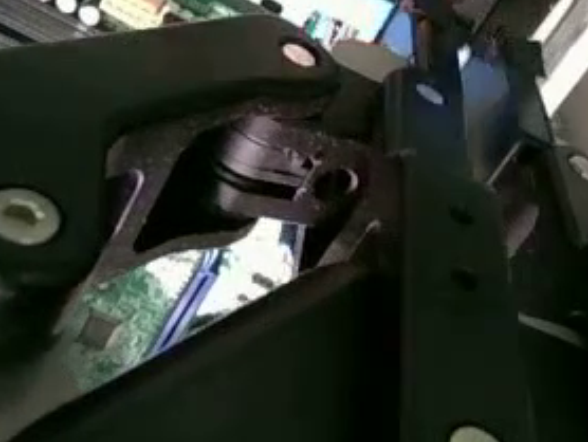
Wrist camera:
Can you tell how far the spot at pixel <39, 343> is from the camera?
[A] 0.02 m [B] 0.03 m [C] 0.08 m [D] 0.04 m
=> C
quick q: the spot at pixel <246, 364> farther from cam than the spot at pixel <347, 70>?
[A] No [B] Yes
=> A
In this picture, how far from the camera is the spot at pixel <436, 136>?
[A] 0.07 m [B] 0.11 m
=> B
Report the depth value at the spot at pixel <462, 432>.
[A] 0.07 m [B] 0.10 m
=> A
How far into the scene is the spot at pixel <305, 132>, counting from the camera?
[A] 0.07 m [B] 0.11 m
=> B
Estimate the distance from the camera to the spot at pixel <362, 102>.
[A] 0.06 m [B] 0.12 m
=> B
